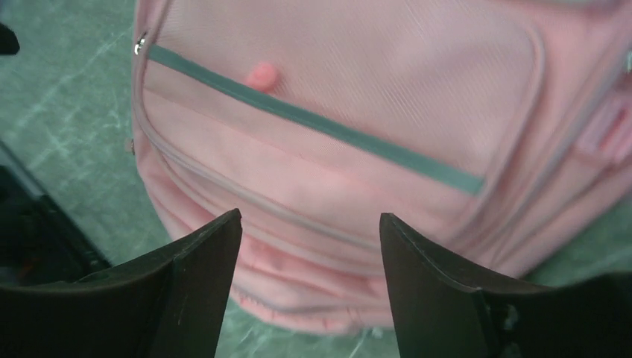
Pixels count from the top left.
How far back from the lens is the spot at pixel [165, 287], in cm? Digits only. 7.9
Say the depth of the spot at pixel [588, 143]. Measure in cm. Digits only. 17.6
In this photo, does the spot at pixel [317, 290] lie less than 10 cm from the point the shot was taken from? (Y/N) N
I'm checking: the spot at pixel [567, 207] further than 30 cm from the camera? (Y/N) N
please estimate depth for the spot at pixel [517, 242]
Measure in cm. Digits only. 19.6
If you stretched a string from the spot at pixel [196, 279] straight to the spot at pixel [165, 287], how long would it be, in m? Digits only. 0.019
